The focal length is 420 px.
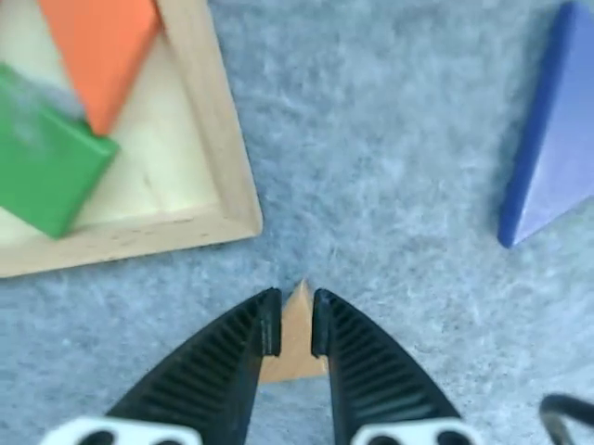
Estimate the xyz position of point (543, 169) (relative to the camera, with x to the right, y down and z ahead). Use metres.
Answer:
(0.064, -0.015, 0.115)

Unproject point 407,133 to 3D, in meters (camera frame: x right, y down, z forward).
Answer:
(0.028, -0.025, 0.117)

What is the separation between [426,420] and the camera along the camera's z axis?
0.078m

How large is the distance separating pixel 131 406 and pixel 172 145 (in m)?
0.069

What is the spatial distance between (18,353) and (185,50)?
131mm

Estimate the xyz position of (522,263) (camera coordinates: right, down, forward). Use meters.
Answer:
(0.070, 0.013, 0.137)

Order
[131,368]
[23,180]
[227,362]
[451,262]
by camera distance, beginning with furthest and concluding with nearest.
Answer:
[131,368], [451,262], [23,180], [227,362]

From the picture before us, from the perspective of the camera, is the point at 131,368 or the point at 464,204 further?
the point at 131,368

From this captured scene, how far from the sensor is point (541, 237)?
0.435ft

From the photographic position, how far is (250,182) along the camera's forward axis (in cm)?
12.0

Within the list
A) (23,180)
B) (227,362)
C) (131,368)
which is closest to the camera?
(227,362)

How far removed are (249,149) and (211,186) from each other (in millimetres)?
16

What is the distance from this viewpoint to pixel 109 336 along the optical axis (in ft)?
0.494

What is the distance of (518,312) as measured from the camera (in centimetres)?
14.6

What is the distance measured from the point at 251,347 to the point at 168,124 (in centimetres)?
6.4

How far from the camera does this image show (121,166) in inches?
4.75

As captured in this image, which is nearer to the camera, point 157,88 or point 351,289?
point 157,88

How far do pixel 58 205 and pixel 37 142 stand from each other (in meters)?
0.018

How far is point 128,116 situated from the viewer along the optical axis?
0.114 metres

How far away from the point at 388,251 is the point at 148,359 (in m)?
0.097

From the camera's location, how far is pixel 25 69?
4.22 inches

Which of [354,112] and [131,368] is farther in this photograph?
[131,368]

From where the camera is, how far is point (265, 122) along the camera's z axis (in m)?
0.117
